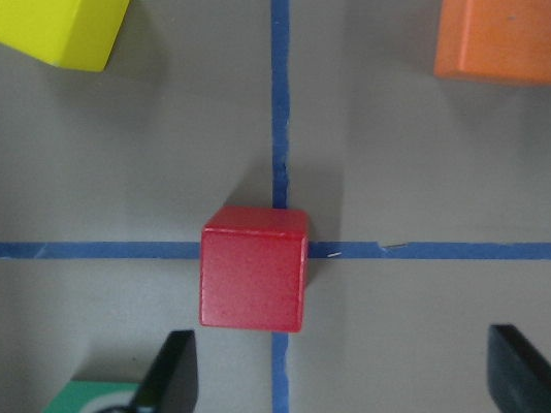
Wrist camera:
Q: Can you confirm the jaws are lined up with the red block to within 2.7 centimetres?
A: Nope.
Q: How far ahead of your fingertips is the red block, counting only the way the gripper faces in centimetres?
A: 6.3 centimetres.
